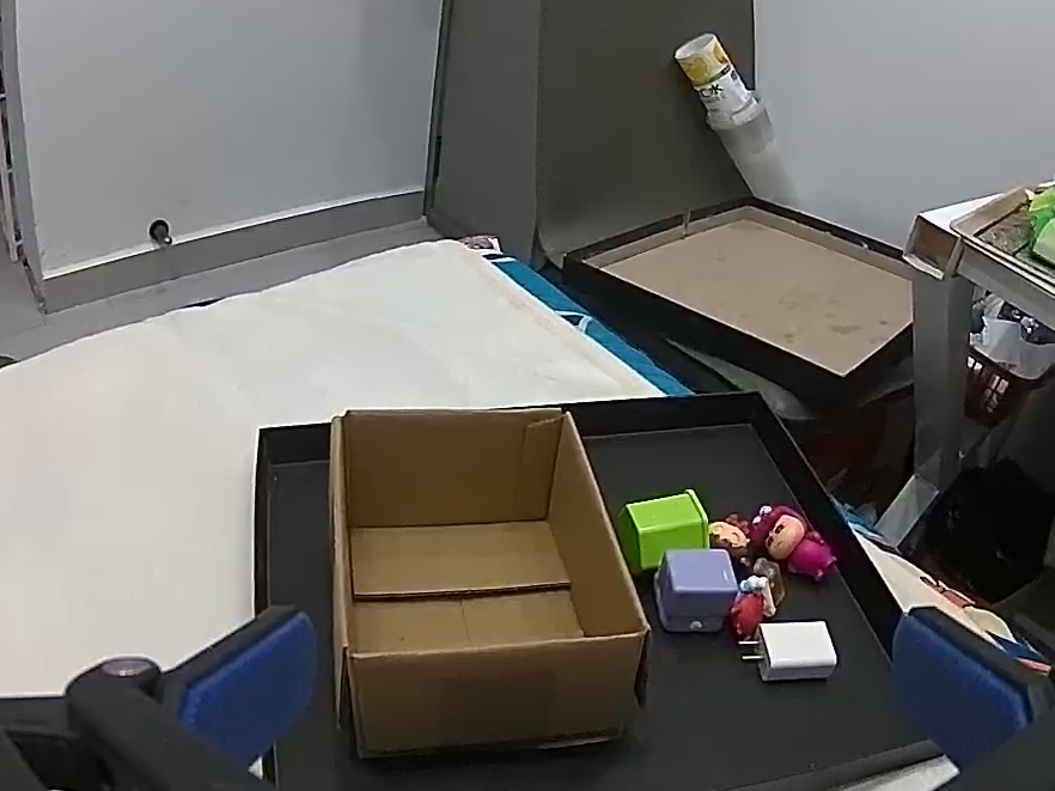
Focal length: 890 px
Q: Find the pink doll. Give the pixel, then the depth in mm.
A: [797, 541], 637 mm
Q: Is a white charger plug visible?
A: yep
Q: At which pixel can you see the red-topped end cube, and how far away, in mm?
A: I can't see the red-topped end cube here.
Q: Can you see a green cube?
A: yep
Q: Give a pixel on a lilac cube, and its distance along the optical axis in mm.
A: [695, 589], 563 mm
